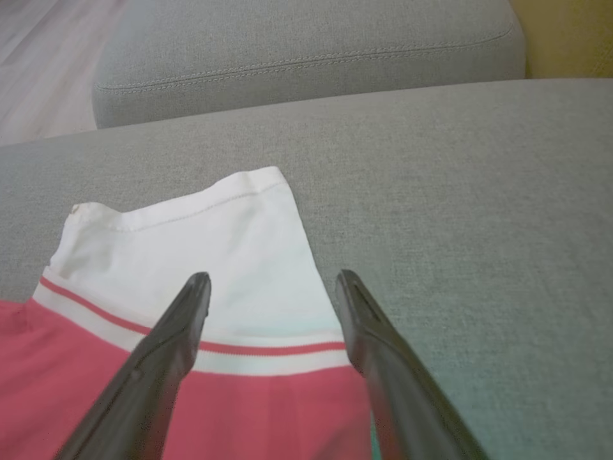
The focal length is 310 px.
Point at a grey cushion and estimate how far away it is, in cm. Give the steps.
Location: (204, 56)
Edge pixels: (97, 66), (514, 17)
Apparent size = √((514 − 97)² + (66 − 17)²) = 420 px
Real size ≈ 50.9 cm
Distance = focal length × real size ÷ apparent size = 310 × 50.9 ÷ 420 = 37.6 cm
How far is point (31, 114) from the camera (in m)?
1.037
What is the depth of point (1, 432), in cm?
12.6
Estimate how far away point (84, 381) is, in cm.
13.5
